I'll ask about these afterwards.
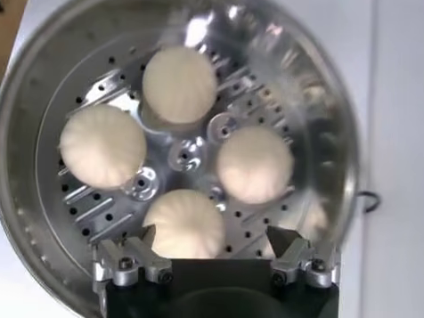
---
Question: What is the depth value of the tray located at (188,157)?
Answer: approx. 30.4 centimeters

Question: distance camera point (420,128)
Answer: approx. 54.6 centimeters

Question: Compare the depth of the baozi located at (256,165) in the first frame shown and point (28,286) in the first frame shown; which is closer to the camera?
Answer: the baozi located at (256,165) in the first frame shown

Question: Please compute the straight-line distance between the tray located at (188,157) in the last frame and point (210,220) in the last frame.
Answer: approx. 7.5 centimeters

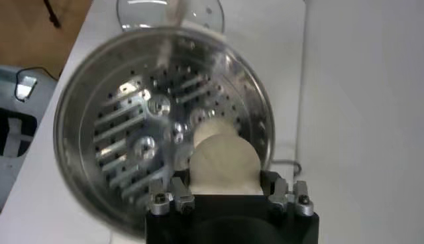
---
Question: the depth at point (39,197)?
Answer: approx. 42.3 centimeters

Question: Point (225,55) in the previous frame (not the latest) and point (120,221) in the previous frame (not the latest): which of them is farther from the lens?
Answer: point (225,55) in the previous frame (not the latest)

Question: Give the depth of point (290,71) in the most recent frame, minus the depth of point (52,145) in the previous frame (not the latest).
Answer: 37.0 centimeters

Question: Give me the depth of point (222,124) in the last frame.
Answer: approx. 35.2 centimeters

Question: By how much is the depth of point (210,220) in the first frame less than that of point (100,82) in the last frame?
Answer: 8.4 centimeters

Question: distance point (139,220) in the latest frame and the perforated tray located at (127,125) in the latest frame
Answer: approx. 14.3 centimeters

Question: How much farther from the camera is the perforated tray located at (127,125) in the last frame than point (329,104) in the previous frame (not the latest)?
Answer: 7.7 centimeters

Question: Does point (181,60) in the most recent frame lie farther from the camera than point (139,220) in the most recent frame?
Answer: yes

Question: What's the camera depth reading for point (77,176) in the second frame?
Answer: approx. 27.8 centimeters

